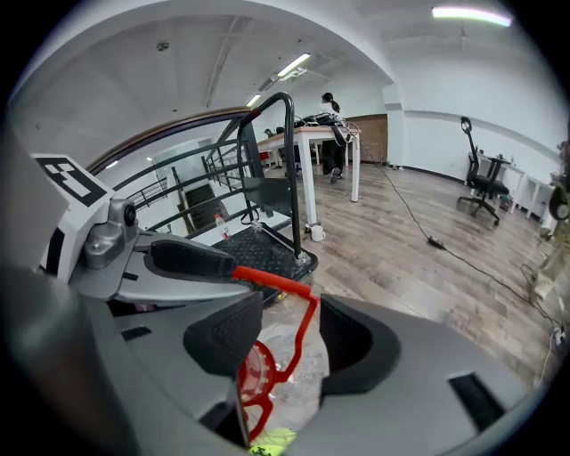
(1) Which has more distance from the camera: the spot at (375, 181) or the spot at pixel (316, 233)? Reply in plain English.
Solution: Of the spot at pixel (316, 233) and the spot at (375, 181), the camera is farther from the spot at (375, 181).
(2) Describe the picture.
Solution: A gripper with dark fingertips is around a red plastic object in a white-walled room with a wood-look floor, a black platform cart, tables, an office chair and a person in the background.
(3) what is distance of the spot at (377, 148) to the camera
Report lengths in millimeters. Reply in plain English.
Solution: From the viewpoint of this photo, the spot at (377, 148) is 3045 millimeters away.
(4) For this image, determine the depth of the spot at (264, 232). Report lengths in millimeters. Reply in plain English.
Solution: The z-distance from the camera to the spot at (264, 232) is 876 millimeters.
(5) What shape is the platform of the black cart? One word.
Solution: Rectangular
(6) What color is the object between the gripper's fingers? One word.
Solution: Red
